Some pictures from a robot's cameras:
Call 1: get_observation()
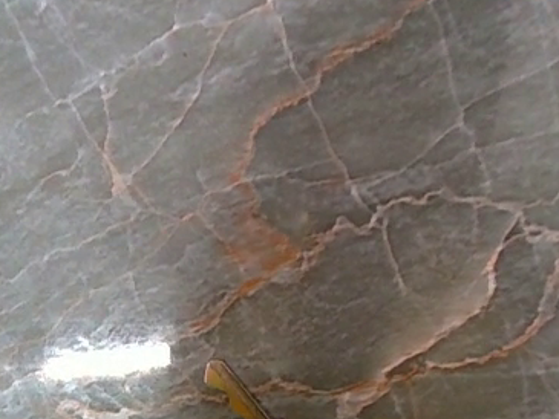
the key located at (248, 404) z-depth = 3.7 inches.
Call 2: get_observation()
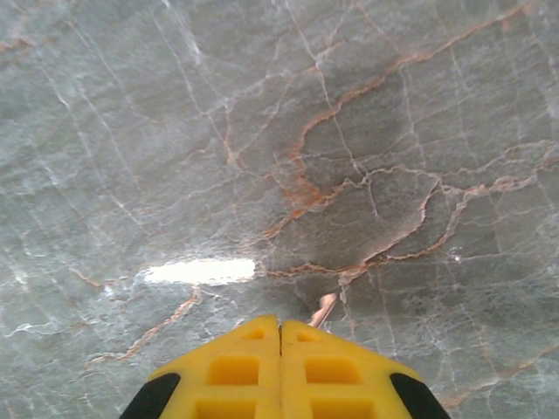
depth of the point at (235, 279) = 4.3 inches.
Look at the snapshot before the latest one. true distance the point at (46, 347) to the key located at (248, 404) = 1.4 inches.
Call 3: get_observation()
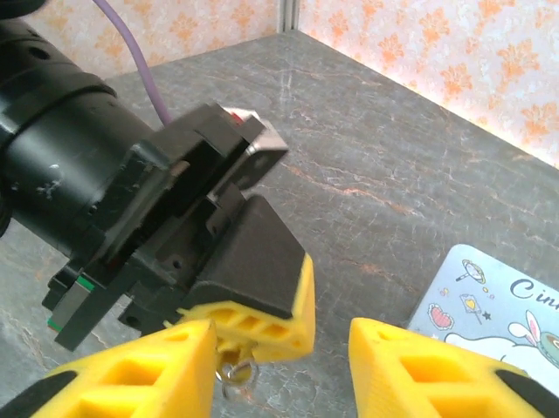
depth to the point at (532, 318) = 9.5 inches.
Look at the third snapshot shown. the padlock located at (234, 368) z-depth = 5.2 inches.
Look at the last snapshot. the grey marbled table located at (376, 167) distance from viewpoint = 18.2 inches.
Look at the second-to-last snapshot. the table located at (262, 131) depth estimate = 3.7 inches.
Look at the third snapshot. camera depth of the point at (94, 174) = 4.2 inches.
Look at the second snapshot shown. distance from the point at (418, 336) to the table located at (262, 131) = 3.0 inches.
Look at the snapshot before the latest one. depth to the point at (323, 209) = 3.8 inches.
